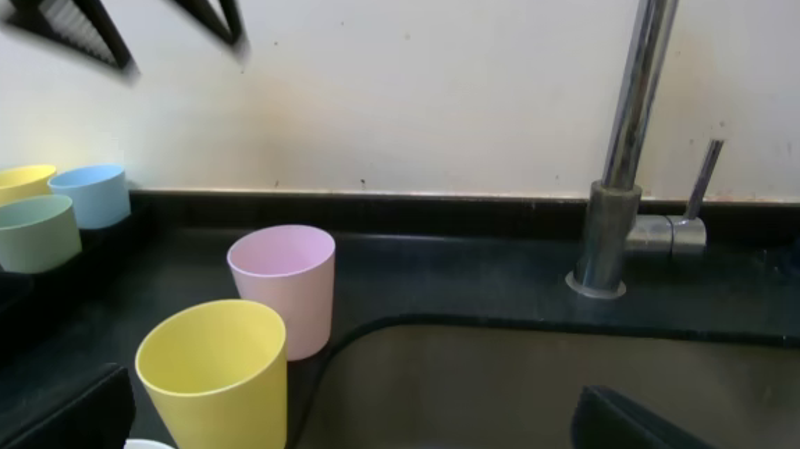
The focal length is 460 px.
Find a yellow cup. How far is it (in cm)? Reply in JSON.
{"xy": [210, 357], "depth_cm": 27.6}
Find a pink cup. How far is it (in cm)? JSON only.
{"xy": [281, 257], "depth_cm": 37.2}
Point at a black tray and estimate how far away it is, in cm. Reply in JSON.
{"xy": [16, 317], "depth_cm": 37.5}
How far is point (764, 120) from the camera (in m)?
0.44
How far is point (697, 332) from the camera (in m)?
0.36
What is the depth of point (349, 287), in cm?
45.1
